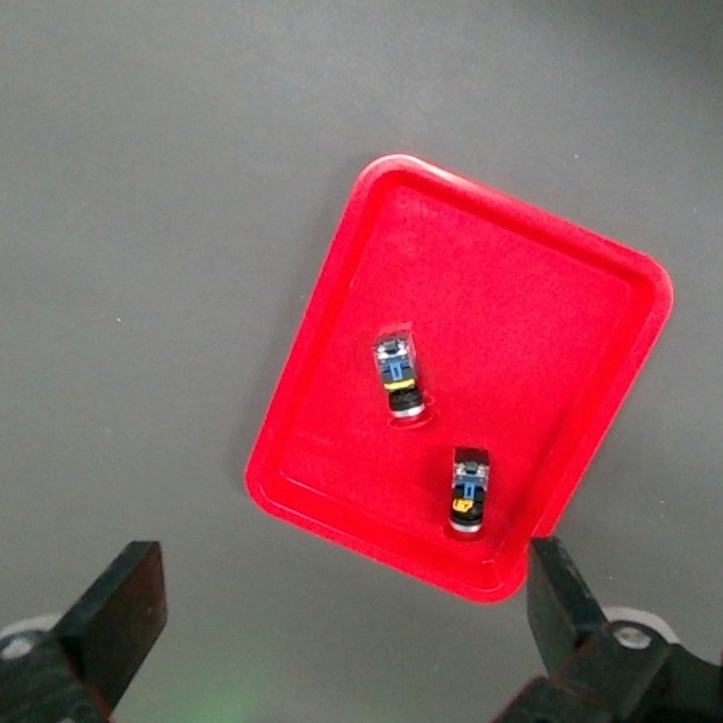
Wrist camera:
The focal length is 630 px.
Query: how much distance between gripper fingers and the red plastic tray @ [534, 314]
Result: The gap is 389 millimetres.
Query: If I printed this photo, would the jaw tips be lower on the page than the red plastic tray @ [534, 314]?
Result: Yes.
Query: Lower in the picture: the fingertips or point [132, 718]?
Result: In the picture, point [132, 718] appears lower than the fingertips.
